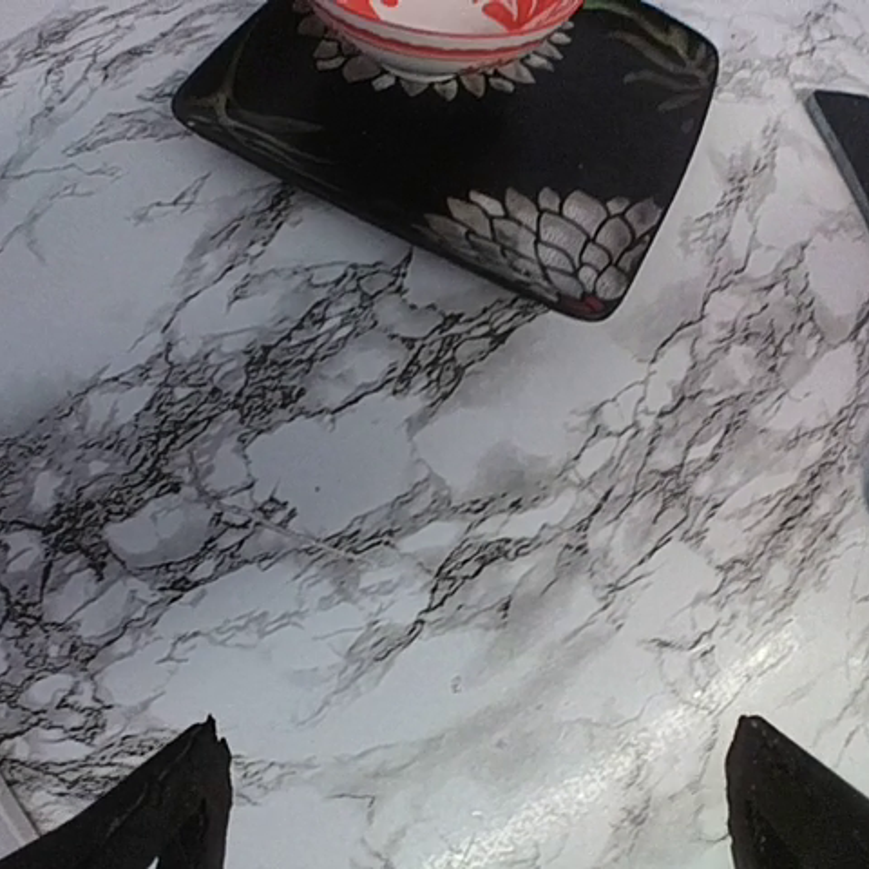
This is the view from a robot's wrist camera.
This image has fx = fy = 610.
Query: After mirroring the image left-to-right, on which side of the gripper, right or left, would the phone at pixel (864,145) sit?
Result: left
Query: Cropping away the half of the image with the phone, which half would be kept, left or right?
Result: left
